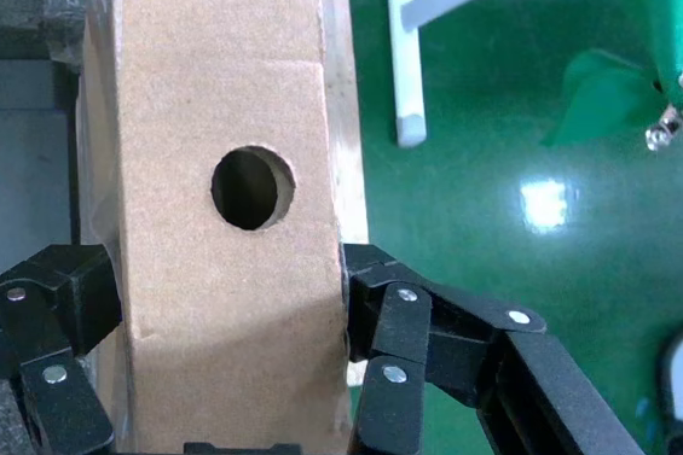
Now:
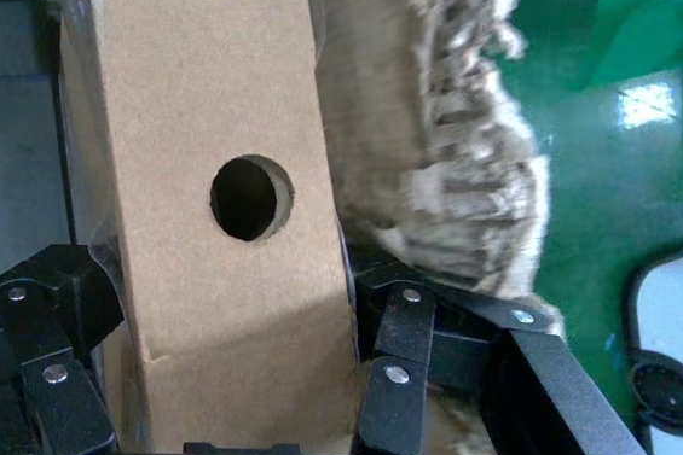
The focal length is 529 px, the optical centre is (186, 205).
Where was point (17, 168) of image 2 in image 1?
[39, 173]
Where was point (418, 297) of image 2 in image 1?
on the gripper
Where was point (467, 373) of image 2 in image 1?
on the gripper
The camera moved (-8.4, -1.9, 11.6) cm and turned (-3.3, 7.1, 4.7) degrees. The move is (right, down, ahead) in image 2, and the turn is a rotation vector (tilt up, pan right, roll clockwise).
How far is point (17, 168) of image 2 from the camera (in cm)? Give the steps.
In image 1: (39, 173)
Lens distortion: small
Without the rotation = (39, 173) rotated by (3.3, -7.1, -4.7) degrees = (-39, 156)
Shift in x = -39 - 17 = -56 px
Pixels from centre = -39 - 186 = -225 px
Depth = (focal length · move right - pixels from centre · move ahead) / shift = (529 · (-8.4) - (-225) · 11.6) / (-56) = (-4443.6 - (-2610)) / (-56) = -1833.6 / (-56) = 32.7 cm
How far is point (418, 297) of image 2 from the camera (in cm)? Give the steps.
In image 1: it moves with the camera, so can't triangulate
Depth by eye ≈ 11.1 cm
